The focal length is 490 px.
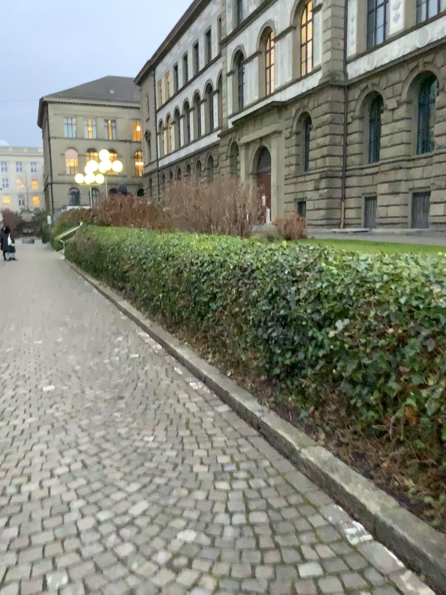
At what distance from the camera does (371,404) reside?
2.81 metres

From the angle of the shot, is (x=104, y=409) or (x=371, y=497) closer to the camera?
(x=371, y=497)

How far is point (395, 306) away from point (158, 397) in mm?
2171

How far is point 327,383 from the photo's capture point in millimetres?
3314

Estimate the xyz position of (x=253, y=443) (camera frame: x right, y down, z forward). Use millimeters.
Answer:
(205, 1008, 3238)

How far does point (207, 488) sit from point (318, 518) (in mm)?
629

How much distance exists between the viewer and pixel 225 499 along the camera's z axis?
258 centimetres

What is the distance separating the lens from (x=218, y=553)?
7.13ft

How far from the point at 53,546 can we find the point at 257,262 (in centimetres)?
298

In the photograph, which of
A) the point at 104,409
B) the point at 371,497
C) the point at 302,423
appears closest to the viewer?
the point at 371,497

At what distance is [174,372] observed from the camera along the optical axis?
485 centimetres

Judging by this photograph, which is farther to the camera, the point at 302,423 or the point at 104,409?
the point at 104,409

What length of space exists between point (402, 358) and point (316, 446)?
767mm

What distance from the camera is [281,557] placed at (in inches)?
84.1

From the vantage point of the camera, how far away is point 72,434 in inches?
135

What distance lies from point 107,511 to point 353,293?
1.93 meters

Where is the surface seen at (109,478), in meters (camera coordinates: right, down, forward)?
(-0.64, 1.07, 2.81)

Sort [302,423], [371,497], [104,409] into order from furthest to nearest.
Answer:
1. [104,409]
2. [302,423]
3. [371,497]

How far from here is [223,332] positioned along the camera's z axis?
16.1ft

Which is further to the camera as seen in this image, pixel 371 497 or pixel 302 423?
pixel 302 423

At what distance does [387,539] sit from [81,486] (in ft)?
5.32

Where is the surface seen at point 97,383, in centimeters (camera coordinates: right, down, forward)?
(-114, 85, 451)

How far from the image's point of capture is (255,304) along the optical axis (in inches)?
169
